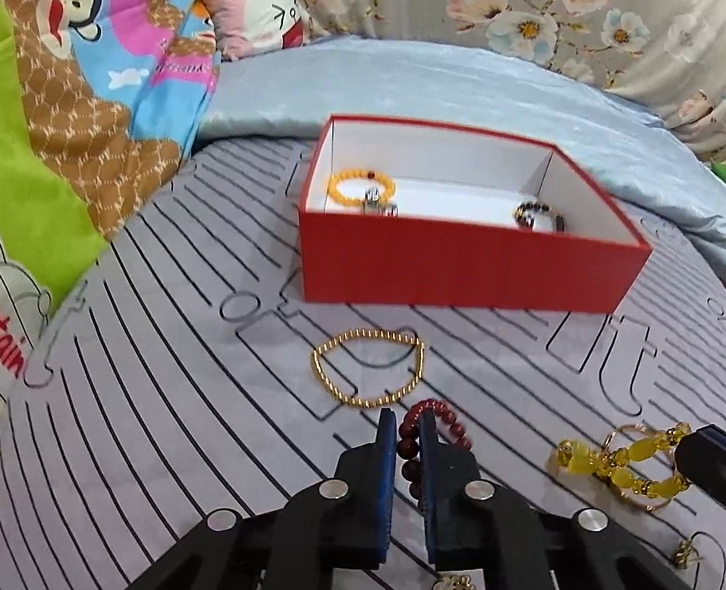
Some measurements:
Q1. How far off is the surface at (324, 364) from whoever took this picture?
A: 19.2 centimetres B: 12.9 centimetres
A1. A

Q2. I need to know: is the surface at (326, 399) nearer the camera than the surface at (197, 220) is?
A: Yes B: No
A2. A

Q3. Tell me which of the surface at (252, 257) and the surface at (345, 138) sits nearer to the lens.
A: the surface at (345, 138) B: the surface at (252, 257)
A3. B

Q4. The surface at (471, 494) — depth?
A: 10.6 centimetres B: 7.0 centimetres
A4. B

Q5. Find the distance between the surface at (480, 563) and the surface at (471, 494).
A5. 1.7 centimetres.

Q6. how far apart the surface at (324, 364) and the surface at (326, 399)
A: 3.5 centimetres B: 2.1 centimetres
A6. B

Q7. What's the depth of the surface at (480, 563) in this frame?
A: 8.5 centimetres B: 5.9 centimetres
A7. B

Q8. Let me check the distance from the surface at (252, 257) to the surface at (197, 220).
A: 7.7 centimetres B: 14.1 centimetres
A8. A

